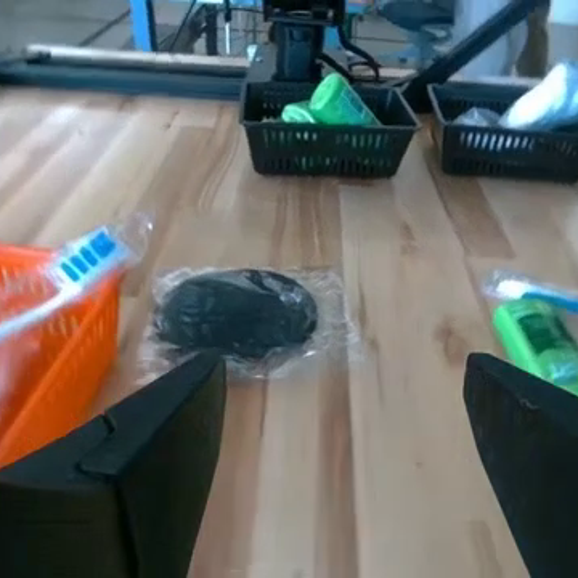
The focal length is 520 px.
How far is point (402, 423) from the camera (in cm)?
26.6
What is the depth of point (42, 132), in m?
0.523
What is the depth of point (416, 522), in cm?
22.4
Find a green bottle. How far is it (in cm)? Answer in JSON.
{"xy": [337, 106], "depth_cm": 44.1}
